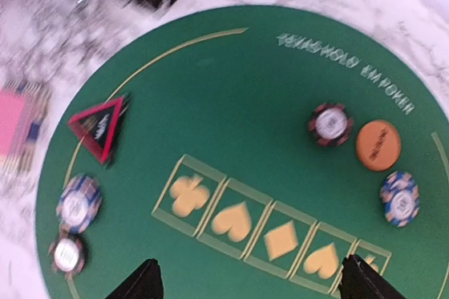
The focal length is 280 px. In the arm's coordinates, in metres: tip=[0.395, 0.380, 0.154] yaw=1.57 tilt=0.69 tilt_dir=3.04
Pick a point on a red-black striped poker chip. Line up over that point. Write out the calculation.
Red-black striped poker chip: pixel (330, 124)
Going straight down, the gripper lands at: (238, 232)
Error right in the image ≈ 0.084 m
Error up in the image ≈ 0.094 m
Image right, in the arm's axes = (cos(yaw), sin(yaw)) = (cos(1.57), sin(1.57)) = (0.001, 1.000)
Image up, in the arm's axes = (-sin(yaw), cos(yaw)) = (-1.000, 0.001)
Move = error right · image right + error up · image up = 0.084 · (0.001, 1.000) + 0.094 · (-1.000, 0.001) = (-0.094, 0.084) m
New position = tip + move = (0.395, 0.380) + (-0.094, 0.084) = (0.301, 0.464) m
Distance to move = √((-0.094)² + 0.084²) = 0.126 m
Lined up to begin with (within 0.02 m)? 0.126 ≥ 0.02, so no
